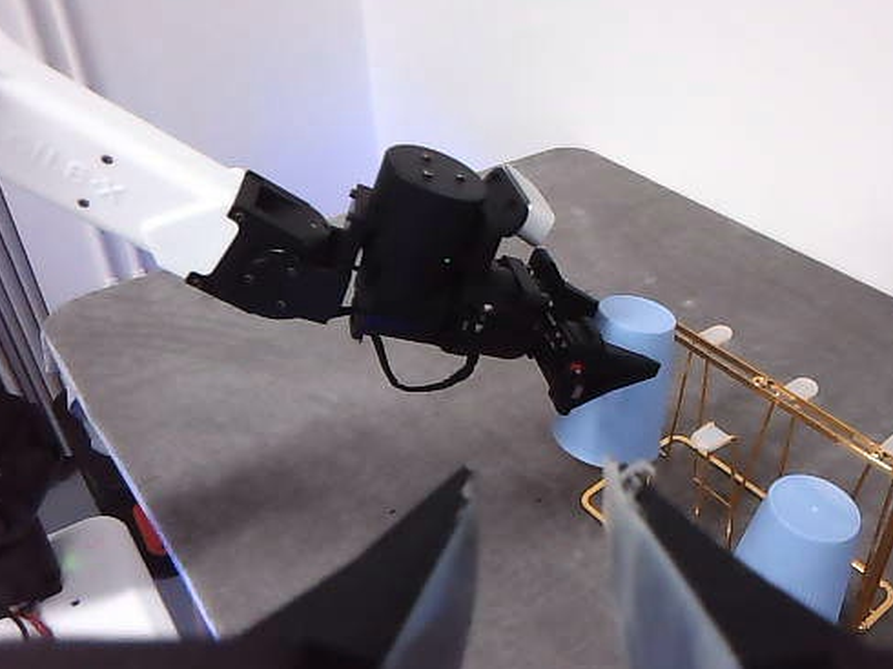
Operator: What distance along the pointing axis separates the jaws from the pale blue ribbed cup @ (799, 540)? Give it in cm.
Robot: About 30.0 centimetres
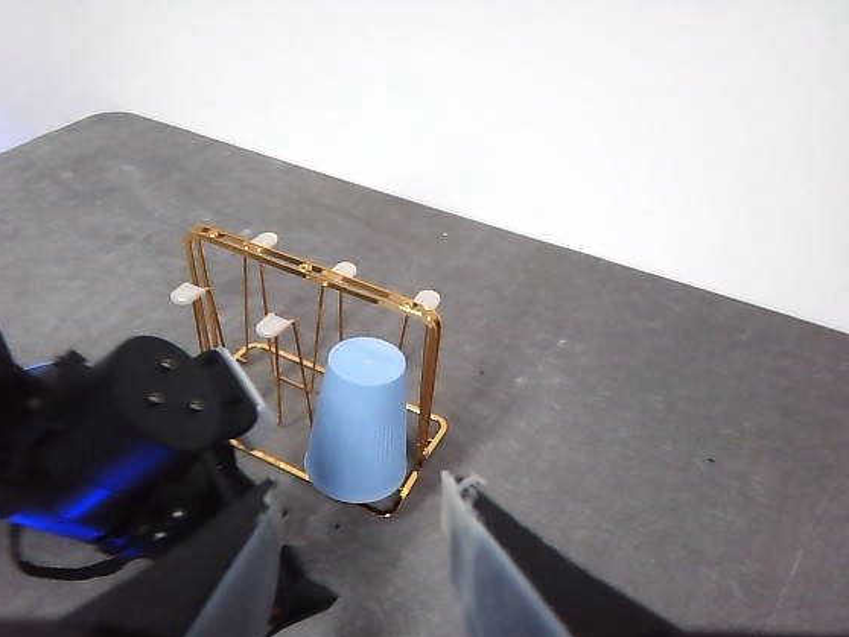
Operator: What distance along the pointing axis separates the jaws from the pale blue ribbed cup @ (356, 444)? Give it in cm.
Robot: About 33.1 centimetres
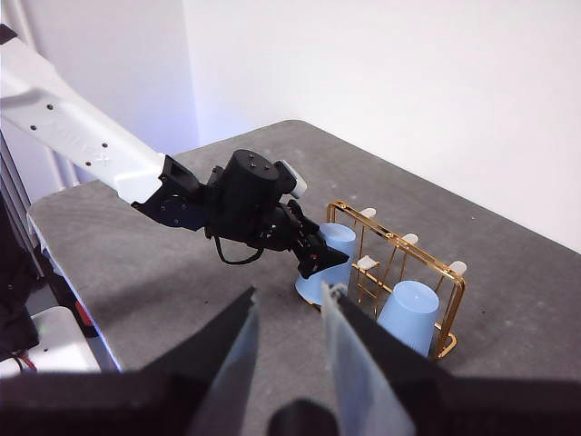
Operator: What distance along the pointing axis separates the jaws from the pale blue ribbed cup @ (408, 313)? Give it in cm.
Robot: About 30.6 centimetres
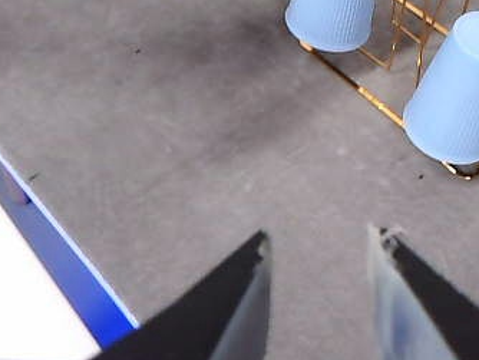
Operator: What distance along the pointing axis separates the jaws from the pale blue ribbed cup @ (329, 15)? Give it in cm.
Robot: About 43.9 centimetres
